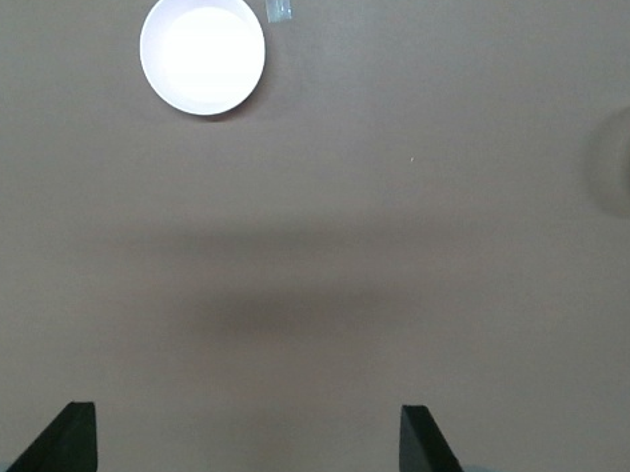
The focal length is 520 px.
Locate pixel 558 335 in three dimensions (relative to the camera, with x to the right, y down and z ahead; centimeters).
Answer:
(27.3, 11.1, 59.9)

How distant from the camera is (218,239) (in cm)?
56.2

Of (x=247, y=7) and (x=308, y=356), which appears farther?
(x=308, y=356)

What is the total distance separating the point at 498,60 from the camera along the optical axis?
0.528 metres

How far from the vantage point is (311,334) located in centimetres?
59.0

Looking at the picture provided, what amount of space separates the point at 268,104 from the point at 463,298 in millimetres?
300

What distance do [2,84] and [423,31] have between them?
1.444 ft

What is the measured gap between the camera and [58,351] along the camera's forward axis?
0.588 meters

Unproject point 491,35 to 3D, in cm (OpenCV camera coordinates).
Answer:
(17.7, -20.2, 52.1)

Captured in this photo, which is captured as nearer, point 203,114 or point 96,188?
point 203,114

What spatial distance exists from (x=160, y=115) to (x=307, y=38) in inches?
6.75

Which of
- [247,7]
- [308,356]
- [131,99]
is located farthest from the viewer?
[308,356]

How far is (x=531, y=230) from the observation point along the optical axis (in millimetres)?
570

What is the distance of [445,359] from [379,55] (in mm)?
343

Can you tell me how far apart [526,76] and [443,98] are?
85mm

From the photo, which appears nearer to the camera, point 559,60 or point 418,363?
point 559,60

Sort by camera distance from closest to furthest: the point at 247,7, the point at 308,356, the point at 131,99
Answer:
the point at 247,7, the point at 131,99, the point at 308,356

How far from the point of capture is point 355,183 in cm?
55.3

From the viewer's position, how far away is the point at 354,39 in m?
0.518

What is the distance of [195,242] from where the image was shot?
22.13 inches

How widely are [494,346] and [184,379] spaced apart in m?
0.357

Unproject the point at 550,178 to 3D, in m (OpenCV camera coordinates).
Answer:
(0.248, -0.062, 0.558)

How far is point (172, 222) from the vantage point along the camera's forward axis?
55.7 centimetres
